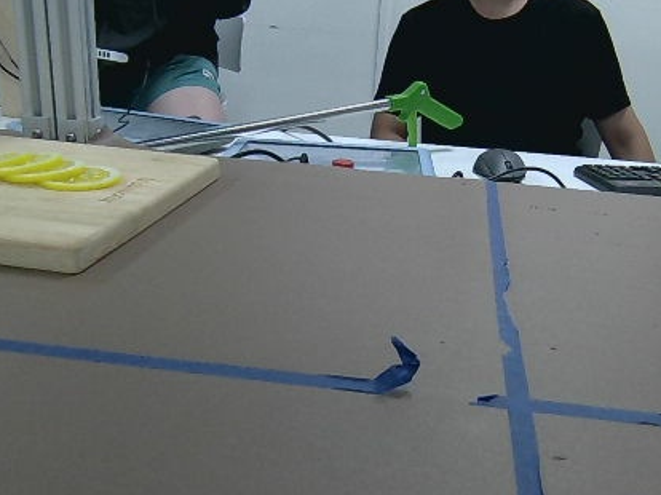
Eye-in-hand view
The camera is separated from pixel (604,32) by sixty-one inches.
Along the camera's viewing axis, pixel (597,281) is eighteen inches out.
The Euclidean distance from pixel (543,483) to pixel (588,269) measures ten inches.
